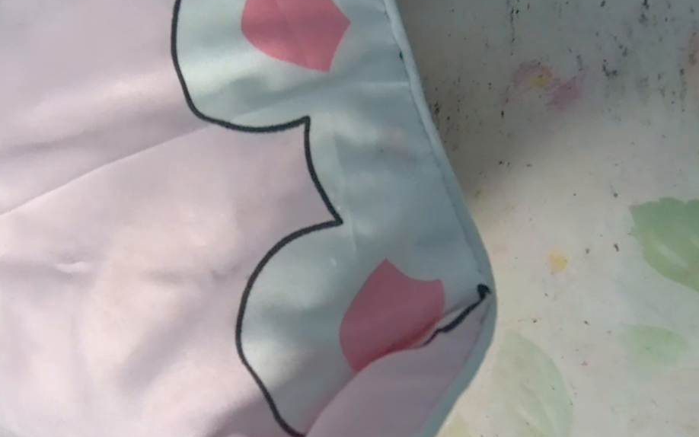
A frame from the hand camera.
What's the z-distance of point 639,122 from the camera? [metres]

0.222 m

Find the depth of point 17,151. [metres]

0.159 m

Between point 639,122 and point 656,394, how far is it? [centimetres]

10.1 cm

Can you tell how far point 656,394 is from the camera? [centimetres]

21.7 cm

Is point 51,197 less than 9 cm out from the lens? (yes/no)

No

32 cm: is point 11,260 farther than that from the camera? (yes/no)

No

